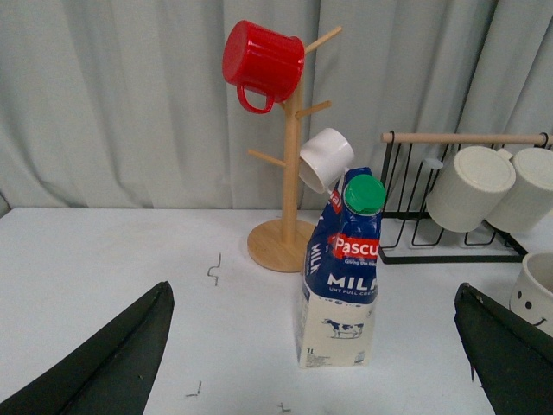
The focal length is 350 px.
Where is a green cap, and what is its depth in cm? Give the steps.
Pixel: (365, 194)
Edge pixels: (347, 186), (383, 203)
Span in the image = sqrt((383 - 347)**2 + (203 - 186)**2) = 40 px
Actual span ~ 3.0 cm
Distance = focal length * actual span / span in the image = 350 * 3.0 / 40 = 26.2 cm
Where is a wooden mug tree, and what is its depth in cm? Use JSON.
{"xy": [277, 242], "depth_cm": 52.6}
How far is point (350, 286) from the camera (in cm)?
28.8
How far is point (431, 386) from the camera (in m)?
0.34
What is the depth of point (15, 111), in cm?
51.2
